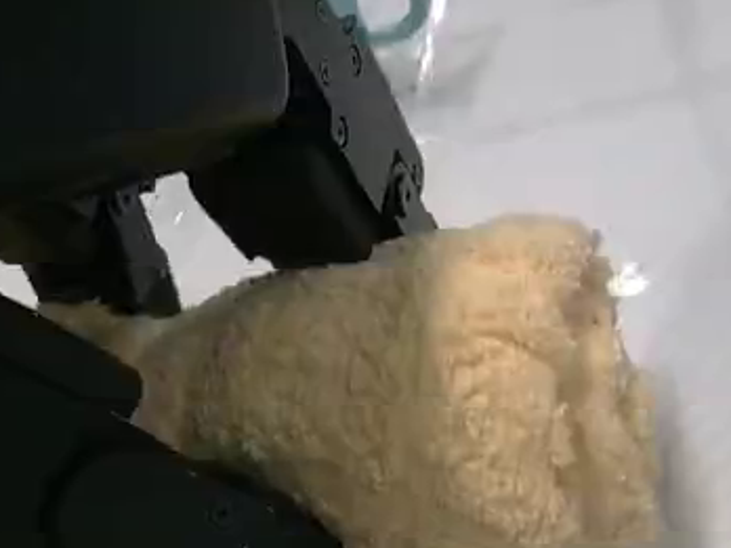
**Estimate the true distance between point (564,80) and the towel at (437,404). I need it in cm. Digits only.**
21.5

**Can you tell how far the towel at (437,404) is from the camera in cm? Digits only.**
11.1

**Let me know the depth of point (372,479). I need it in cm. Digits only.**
11.6

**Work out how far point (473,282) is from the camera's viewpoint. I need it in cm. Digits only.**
11.6

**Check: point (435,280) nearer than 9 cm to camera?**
No

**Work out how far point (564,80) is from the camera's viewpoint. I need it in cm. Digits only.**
29.9

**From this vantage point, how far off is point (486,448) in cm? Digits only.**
11.0

